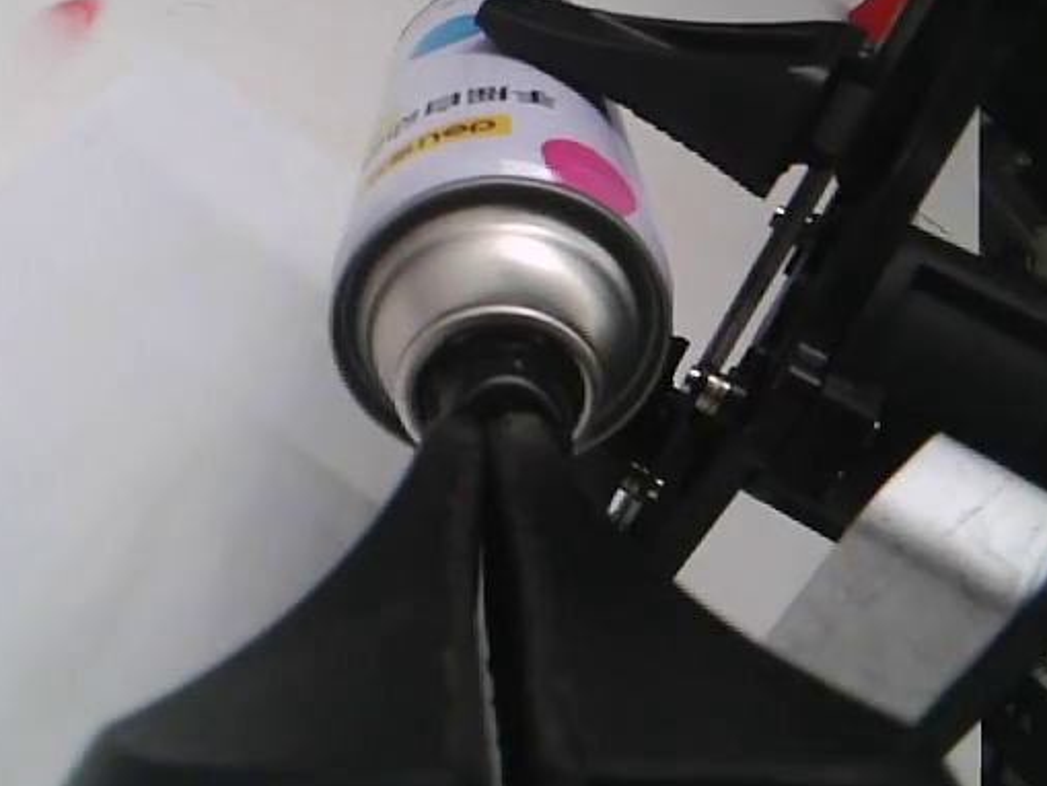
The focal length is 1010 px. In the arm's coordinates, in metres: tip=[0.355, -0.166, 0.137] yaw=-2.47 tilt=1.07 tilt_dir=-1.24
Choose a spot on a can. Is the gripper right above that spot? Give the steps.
Can: pixel (509, 235)
Where the gripper would land: (111, 754)
Gap right in the picture ≈ 0.002 m
Gap up in the picture ≈ 0.043 m
Picture right, in the arm's axes = (cos(yaw), sin(yaw)) = (cos(-2.47), sin(-2.47)) = (-0.783, -0.622)
Picture up, in the arm's axes = (-sin(yaw), cos(yaw)) = (0.622, -0.783)
Move = gap right · picture right + gap up · picture up = 0.002 · (-0.783, -0.622) + 0.043 · (0.622, -0.783) = (0.025, -0.035) m
New position = tip + move = (0.355, -0.166) + (0.025, -0.035) = (0.380, -0.201) m
Distance to move = √(0.025² + (-0.035)²) = 0.043 m
Lined up (within 0.02 m)? 0.043 ≥ 0.02, so no
